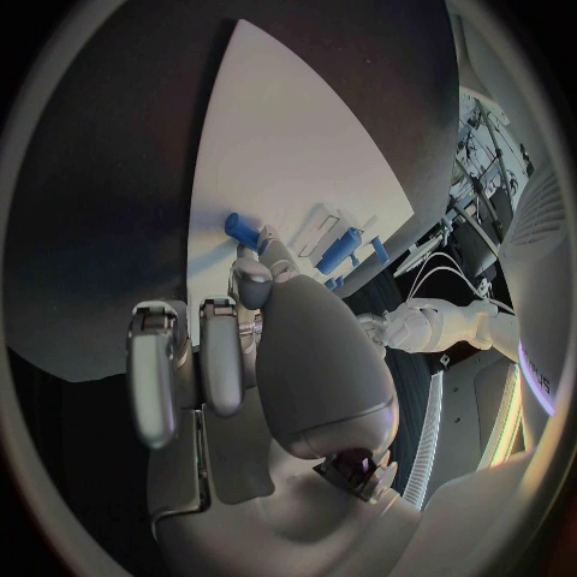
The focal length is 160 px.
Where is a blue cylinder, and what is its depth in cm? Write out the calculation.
Location: (341, 249)
Edges: (320, 271), (358, 232)
Span in the image = sqrt((358 - 320)^2 + (271 - 232)^2) = 54 px
Real span ≈ 6.0 cm
Distance = focal length * real span / span in the image = 160 * 6.0 / 54 = 17.8 cm
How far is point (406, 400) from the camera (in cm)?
131.2
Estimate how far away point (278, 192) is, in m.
0.11
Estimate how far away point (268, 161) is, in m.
0.09
